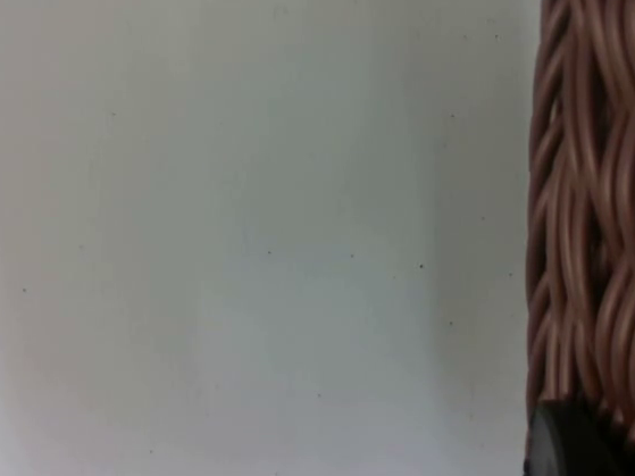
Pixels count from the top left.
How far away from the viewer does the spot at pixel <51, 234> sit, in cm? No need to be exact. 22 cm.
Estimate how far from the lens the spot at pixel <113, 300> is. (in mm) 228 mm.
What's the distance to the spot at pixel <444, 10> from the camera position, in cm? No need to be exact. 27 cm.
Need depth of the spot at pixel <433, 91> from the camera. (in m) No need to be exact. 0.27 m.
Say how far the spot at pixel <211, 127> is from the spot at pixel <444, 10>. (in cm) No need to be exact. 10 cm.
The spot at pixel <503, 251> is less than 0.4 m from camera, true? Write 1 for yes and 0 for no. 1
